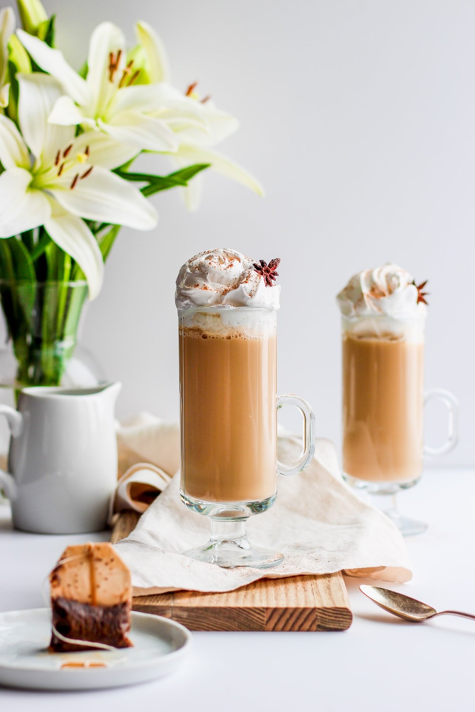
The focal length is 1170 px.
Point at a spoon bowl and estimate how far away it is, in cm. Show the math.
Pixel: (399, 604)
Edges: (360, 588), (436, 614)
Span in the image = √((436 − 360)² + (614 − 588)²) = 80 px
Physical span ≈ 4.3 cm
Distance from the camera = focal length × physical span ÷ span in the image = 1170 × 4.3 ÷ 80 = 62.9 cm
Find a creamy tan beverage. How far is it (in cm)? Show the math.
Pixel: (232, 402)
Edges: (227, 248), (238, 564)
Span in the image = √((238 − 227)² + (564 − 248)²) = 316 px
Physical span ≈ 18.4 cm
Distance from the camera = focal length × physical span ÷ span in the image = 1170 × 18.4 ÷ 316 = 68.1 cm
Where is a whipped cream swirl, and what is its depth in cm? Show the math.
Pixel: (223, 282)
Edges: (177, 277), (280, 288)
Span in the image = √((280 − 177)² + (288 − 277)²) = 104 px
Physical span ≈ 5.9 cm
Distance from the camera = focal length × physical span ÷ span in the image = 1170 × 5.9 ÷ 104 = 66.4 cm
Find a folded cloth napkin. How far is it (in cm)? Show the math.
Pixel: (284, 527)
Edges: (115, 500), (401, 540)
Span in the image = √((401 − 115)² + (540 − 500)²) = 289 px
Physical span ≈ 18.1 cm
Distance from the camera = focal length × physical span ÷ span in the image = 1170 × 18.1 ÷ 289 = 73.3 cm
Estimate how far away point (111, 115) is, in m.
0.867
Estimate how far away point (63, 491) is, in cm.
79.0
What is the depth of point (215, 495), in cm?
68.1
